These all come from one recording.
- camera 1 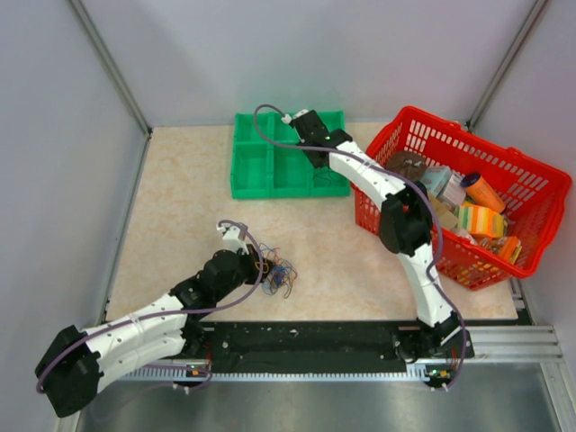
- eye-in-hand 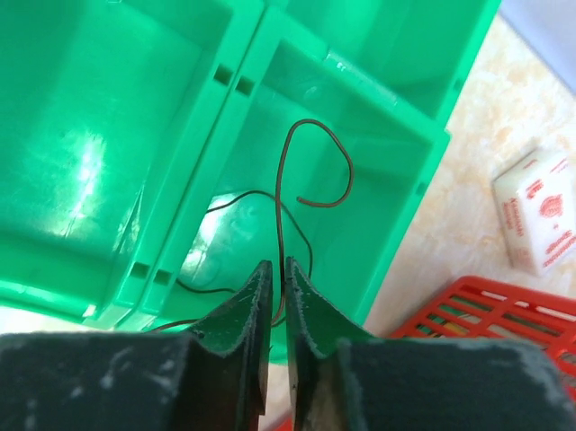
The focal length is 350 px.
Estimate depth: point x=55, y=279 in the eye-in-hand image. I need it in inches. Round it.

7

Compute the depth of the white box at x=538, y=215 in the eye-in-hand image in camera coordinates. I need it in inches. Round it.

13

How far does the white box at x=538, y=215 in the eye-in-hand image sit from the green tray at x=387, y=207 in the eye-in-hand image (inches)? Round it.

9

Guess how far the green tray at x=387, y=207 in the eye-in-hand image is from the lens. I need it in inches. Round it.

8

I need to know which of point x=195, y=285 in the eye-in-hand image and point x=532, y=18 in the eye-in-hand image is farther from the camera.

point x=532, y=18 in the eye-in-hand image

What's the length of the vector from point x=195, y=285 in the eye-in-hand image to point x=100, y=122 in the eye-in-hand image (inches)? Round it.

5

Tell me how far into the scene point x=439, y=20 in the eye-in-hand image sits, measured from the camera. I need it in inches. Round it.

9

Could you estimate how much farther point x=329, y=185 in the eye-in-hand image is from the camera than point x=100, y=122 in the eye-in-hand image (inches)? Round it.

2

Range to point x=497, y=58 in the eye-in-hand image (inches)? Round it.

12

